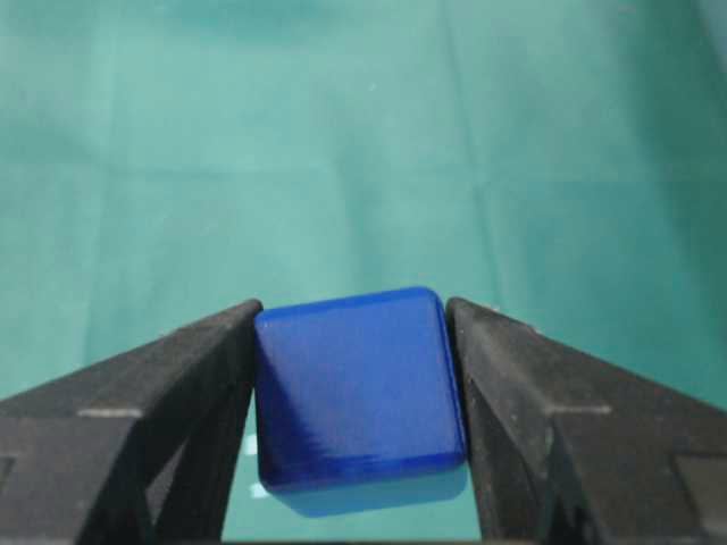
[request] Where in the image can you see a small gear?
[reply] Not in frame
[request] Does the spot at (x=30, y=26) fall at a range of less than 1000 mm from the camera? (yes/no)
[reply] Yes
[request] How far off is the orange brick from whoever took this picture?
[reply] Not in frame
